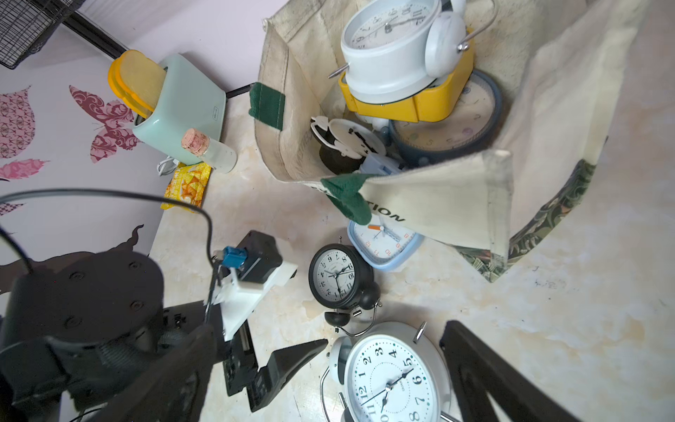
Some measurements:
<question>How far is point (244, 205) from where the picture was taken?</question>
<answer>53.8 centimetres</answer>
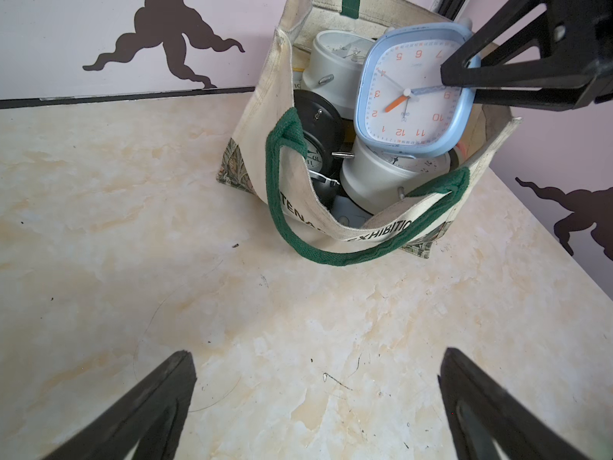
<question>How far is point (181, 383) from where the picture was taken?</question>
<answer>9.7 centimetres</answer>
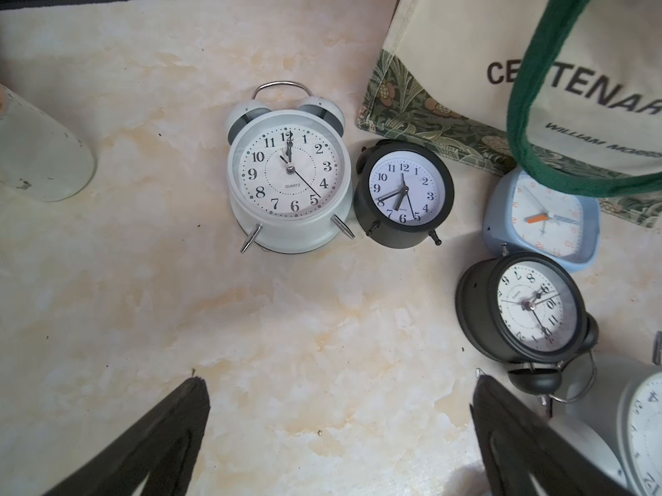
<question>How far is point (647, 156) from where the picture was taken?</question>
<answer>16.3 centimetres</answer>
